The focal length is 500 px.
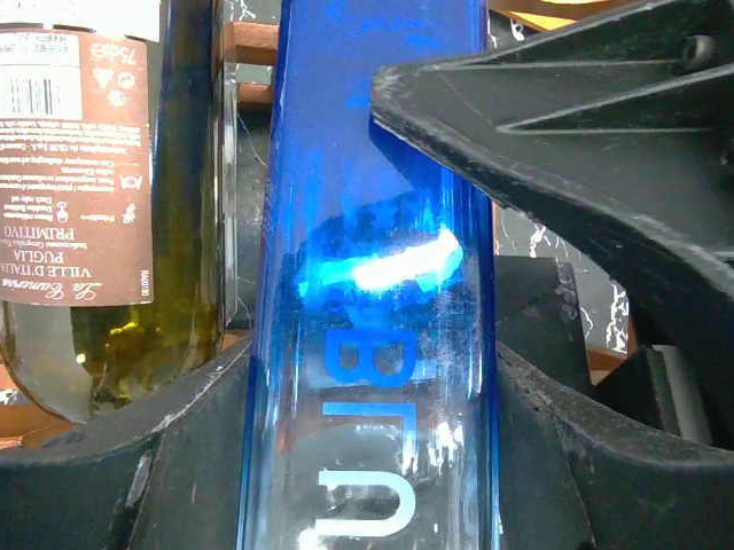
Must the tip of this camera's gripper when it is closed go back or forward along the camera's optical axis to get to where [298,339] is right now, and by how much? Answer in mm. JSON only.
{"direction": "back", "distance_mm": 34}

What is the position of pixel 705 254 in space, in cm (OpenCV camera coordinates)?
(5.4, -0.3, 7.6)

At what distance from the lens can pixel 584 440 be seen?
0.233 feet

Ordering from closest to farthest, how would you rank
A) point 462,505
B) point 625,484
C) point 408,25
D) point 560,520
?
1. point 625,484
2. point 560,520
3. point 462,505
4. point 408,25

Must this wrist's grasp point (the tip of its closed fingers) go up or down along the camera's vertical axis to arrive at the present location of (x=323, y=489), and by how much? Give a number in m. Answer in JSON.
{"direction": "down", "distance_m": 0.027}

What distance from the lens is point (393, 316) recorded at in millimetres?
116

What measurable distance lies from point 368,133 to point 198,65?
0.244 ft

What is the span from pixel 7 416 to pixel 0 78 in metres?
0.13

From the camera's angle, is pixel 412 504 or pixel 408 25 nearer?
pixel 412 504

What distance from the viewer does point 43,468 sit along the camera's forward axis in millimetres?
49

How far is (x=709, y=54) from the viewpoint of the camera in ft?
0.34

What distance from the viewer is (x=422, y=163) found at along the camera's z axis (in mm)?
125

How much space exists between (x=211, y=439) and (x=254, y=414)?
0.02 metres

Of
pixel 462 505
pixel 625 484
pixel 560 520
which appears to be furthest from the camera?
pixel 462 505

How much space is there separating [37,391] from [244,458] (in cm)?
9.3

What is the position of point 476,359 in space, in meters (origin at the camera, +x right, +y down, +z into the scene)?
(0.025, 0.019, 0.113)

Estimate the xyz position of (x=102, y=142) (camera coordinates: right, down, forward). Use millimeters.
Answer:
(-76, -38, 144)

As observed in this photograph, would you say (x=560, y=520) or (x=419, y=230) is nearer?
(x=560, y=520)

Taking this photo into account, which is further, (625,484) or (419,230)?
(419,230)

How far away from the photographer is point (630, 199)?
94 millimetres

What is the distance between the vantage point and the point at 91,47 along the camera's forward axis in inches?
5.48

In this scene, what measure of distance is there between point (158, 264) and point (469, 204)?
0.10 metres

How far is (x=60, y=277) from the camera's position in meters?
0.15

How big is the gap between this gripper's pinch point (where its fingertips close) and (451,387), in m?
0.04

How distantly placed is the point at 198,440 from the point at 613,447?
69 millimetres

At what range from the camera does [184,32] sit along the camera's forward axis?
15.6cm

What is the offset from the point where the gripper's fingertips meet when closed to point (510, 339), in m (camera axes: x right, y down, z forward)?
(0.051, 0.005, 0.032)
